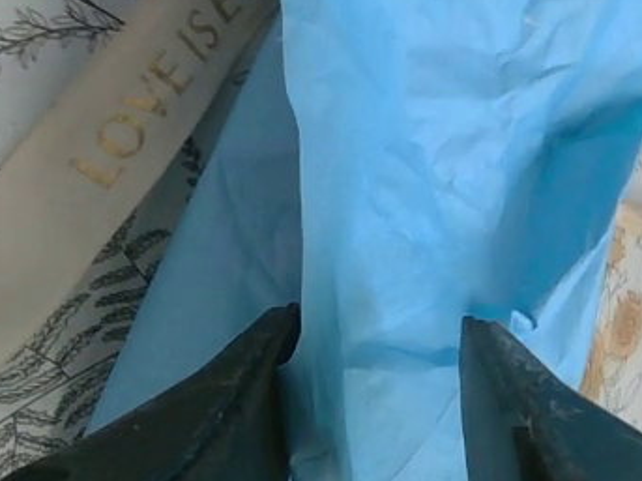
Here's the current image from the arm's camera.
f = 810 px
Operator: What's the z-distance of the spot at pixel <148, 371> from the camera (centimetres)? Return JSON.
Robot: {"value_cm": 17.1}
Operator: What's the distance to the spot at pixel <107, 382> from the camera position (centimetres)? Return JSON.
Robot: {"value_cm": 18.0}
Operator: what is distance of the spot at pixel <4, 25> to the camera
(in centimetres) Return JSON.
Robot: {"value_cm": 16.2}
